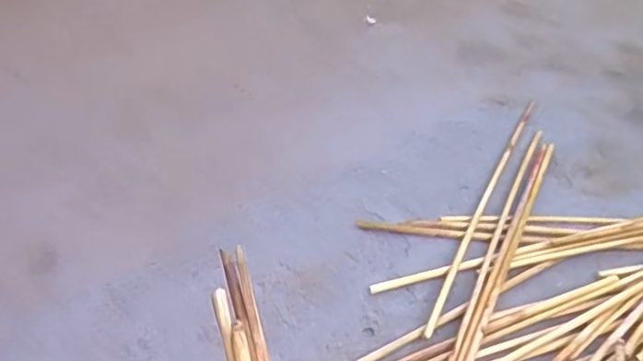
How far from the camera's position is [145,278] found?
751mm

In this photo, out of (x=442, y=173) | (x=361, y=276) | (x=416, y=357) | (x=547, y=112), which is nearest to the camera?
(x=416, y=357)

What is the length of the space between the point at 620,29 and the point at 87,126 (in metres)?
1.06

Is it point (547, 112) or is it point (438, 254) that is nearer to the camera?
point (438, 254)

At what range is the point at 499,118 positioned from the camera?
979 mm

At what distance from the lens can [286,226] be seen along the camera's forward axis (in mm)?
821

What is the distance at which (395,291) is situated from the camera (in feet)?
2.50

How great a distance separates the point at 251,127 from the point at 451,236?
1.183ft

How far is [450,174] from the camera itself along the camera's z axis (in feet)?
2.92

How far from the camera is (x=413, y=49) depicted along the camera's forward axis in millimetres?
1095

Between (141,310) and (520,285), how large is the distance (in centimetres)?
47.7

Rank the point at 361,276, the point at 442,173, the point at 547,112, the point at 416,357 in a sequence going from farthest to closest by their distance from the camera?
1. the point at 547,112
2. the point at 442,173
3. the point at 361,276
4. the point at 416,357

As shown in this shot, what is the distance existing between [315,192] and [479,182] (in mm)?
246

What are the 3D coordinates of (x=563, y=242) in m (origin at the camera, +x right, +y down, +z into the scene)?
(0.322, 0.083, 0.794)

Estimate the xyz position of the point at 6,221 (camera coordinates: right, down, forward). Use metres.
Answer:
(-0.472, 0.061, 0.894)

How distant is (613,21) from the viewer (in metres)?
1.26

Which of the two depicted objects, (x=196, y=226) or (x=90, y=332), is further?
(x=196, y=226)

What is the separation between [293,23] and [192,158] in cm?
57.6

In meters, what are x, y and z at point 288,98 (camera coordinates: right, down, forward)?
(-0.055, -0.138, 1.011)

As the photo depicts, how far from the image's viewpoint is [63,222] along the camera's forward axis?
0.90m

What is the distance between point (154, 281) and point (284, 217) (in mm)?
193

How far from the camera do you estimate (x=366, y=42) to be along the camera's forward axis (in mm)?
1103
